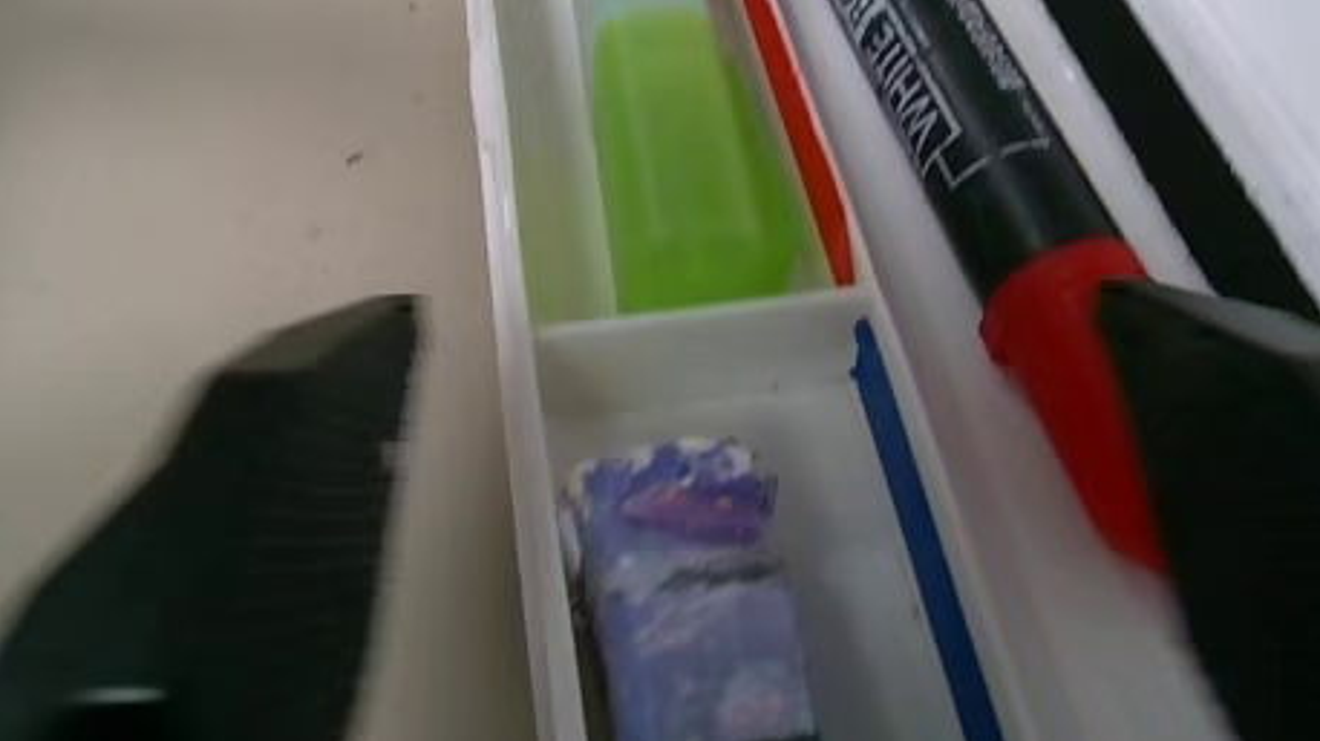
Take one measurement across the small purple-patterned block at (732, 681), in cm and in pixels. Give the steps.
Physical size ≈ 1.7 cm
Opposite edges: (607, 706), (805, 668)
Size in pixels = √((805 - 607)² + (706 - 668)²) = 202 px
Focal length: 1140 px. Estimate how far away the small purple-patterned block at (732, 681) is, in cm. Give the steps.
Depth = focal length × physical size / size in pixels = 1140 × 1.7 / 202 = 9.6 cm
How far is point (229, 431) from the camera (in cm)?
7.1
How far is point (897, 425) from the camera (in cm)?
12.2
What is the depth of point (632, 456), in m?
0.11
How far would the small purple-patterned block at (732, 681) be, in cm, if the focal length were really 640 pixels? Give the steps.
Depth = focal length × physical size / size in pixels = 640 × 1.7 / 202 = 5.4 cm
